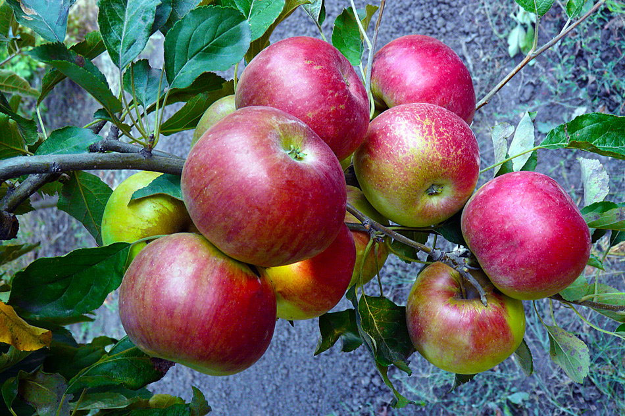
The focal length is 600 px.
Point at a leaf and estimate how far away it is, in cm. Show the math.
Location: (70, 282)
Endpoints: (9, 303), (125, 262)
Apparent size = √((125 - 9)² + (303 - 262)²) = 123 px
True size ≈ 6.4 cm
Distance from the camera = focal length · true size / apparent size = 600 · 6.4 / 123 = 31.2 cm
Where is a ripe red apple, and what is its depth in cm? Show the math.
Location: (265, 188)
Endpoints: (198, 142), (335, 236)
Apparent size = √((335 - 198)² + (236 - 142)²) = 166 px
True size ≈ 7.7 cm
Distance from the camera = focal length · true size / apparent size = 600 · 7.7 / 166 = 27.8 cm
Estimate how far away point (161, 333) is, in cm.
28.8
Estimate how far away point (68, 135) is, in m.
0.328
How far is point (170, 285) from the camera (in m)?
0.288
